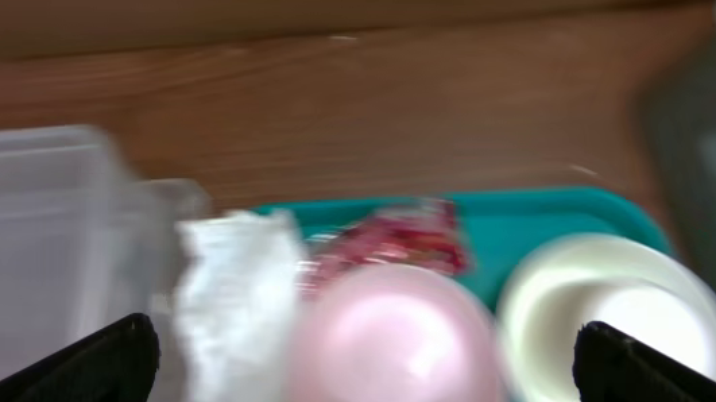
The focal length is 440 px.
Q: Am I, at my fingertips, closer than 60 centimeters to the teal tray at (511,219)? (Y/N)
A: Y
